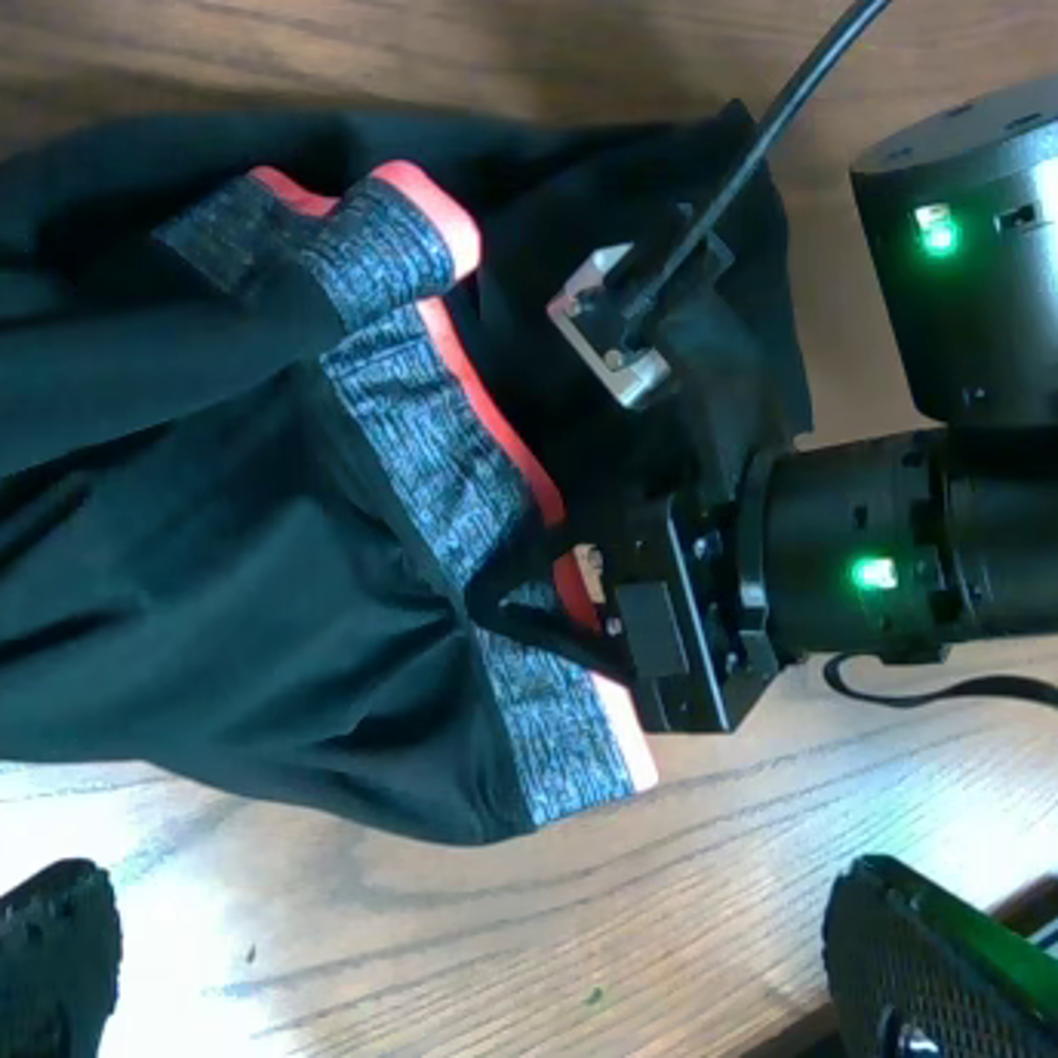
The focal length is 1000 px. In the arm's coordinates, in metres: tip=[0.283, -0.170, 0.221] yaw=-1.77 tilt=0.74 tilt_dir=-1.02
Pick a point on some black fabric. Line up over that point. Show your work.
Black fabric: pixel (158, 598)
Where the gripper would land: (40, 687)
Error right in the picture ≈ 0.031 m
Error up in the picture ≈ 0.024 m
Picture right, in the arm's axes = (cos(yaw), sin(yaw)) = (cos(-1.77), sin(-1.77)) = (-0.198, -0.980)
Picture up, in the arm's axes = (-sin(yaw), cos(yaw)) = (0.980, -0.198)
Move = error right × picture right + error up × picture up = 0.031 × (-0.198, -0.980) + 0.024 × (0.980, -0.198) = (0.017, -0.035) m
Goal = tip + move = (0.283, -0.170) + (0.017, -0.035) = (0.300, -0.205) m
Length of the move = √(0.017² + (-0.035)²) = 0.039 m
Lined up before the move (within 0.02 m)? 0.039 ≥ 0.02, so no
